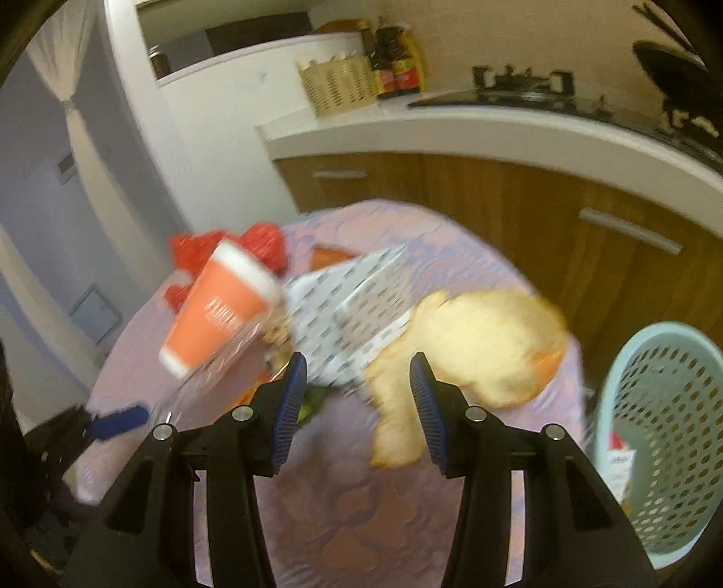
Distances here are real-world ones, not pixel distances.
What's the spatial distance between pixel x=292, y=67 and pixel x=397, y=440? Answer in a sentence.
The actual distance between pixel x=292, y=67 and pixel x=397, y=440 is close to 783 millimetres.
What's the spatial distance between pixel x=371, y=278 and pixel x=521, y=417? Answer in a sentence.
The actual distance between pixel x=371, y=278 and pixel x=521, y=417 is close to 124 millimetres.
What's the spatial distance between pixel x=492, y=378 and pixel x=431, y=504? Answer in a sentence.
The actual distance between pixel x=492, y=378 and pixel x=431, y=504 is close to 82 millimetres.
Looking at this photo, what's the depth of pixel x=292, y=67? Answer in a sentence.
As far as I can tell, pixel x=292, y=67 is 518 millimetres from the camera.
What's the distance from my viewpoint to pixel x=371, y=379? Answer in a sentence.
Along the camera's viewing axis, pixel x=371, y=379 is 157 millimetres out.
